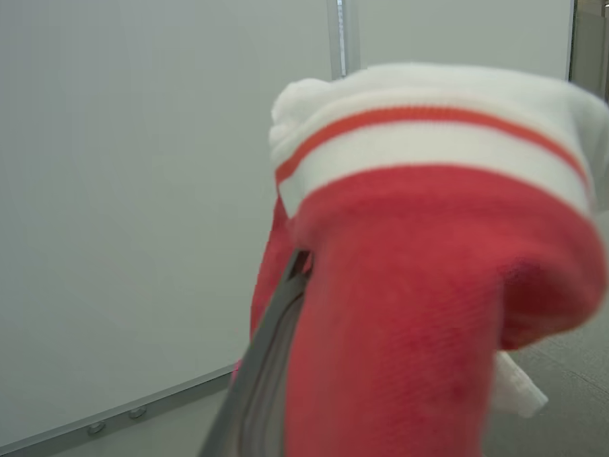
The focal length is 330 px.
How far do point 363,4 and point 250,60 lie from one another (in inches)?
13.02

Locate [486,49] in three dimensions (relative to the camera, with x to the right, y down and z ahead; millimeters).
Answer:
(565, -556, 955)

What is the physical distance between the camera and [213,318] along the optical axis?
809mm

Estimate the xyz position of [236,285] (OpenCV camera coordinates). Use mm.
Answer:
(-164, 138, 815)

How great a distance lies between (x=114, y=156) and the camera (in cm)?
64.5

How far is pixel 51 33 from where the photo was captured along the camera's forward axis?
55.7cm

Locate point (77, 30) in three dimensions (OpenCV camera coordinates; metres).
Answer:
(-0.401, -0.350, 0.571)

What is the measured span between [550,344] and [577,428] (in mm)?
102

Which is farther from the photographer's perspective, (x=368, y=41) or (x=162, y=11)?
(x=368, y=41)

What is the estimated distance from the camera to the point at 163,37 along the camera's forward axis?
2.061ft

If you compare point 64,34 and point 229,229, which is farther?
point 229,229

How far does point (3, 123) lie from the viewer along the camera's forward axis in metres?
0.559

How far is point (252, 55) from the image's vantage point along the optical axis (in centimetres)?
70.4

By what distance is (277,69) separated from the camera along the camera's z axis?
2.406 ft

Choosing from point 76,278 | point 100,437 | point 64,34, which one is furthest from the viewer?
point 100,437

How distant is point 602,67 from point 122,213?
509.9cm

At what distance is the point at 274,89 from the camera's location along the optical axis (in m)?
0.741

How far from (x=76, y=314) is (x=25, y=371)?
5.74 inches

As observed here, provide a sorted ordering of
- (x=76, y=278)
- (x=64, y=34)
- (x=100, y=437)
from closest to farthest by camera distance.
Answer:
(x=64, y=34) < (x=76, y=278) < (x=100, y=437)

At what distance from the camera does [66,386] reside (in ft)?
2.324

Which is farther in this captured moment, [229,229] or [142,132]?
[229,229]

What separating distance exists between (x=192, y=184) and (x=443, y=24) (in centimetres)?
80.6

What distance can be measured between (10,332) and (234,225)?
47.1 centimetres
